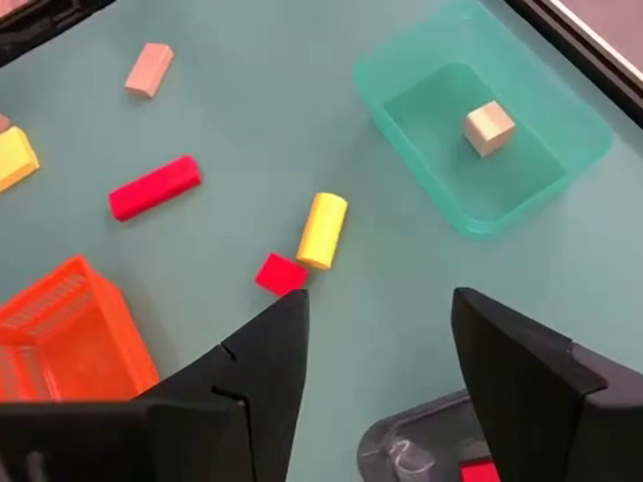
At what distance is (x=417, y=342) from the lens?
34.7 cm

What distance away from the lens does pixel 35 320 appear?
15.76 inches

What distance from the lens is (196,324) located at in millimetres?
395

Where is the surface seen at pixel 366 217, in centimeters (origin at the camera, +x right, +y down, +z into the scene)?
(4.1, -2.1, 39.2)

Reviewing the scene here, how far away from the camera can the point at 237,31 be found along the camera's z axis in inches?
19.74

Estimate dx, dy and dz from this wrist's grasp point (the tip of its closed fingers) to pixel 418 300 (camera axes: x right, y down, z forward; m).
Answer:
(0.063, 0.031, 0.249)

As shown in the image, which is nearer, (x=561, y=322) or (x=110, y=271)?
(x=561, y=322)

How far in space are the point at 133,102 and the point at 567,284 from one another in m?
0.477

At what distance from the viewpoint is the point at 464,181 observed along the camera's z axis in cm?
38.3

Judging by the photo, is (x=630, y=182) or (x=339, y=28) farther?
(x=339, y=28)

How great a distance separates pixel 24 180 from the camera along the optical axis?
19.56 inches

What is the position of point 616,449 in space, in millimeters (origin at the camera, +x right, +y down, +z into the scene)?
(36, 25, 50)

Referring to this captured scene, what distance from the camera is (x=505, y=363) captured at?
0.254 feet

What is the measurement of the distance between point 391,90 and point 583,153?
7.12 inches

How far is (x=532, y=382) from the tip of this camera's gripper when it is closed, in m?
0.043

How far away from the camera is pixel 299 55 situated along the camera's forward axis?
47.0cm

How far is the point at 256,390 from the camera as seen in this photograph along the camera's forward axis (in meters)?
0.064

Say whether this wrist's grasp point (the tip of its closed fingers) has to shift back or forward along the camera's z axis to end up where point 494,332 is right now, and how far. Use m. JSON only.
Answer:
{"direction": "back", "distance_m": 0.027}

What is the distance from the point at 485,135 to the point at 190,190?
0.283 m

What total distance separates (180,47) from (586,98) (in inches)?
17.09

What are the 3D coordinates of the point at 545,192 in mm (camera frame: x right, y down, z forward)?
(170, -37, 319)

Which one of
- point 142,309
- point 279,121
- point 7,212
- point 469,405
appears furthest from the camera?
point 7,212

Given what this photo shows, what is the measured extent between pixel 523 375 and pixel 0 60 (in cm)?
69.2

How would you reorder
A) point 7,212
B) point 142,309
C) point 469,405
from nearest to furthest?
1. point 469,405
2. point 142,309
3. point 7,212

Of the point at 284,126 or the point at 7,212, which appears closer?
the point at 284,126

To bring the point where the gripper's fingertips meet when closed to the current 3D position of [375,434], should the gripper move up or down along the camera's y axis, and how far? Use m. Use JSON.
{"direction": "down", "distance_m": 0.106}

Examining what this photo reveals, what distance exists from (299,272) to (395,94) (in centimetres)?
20.1
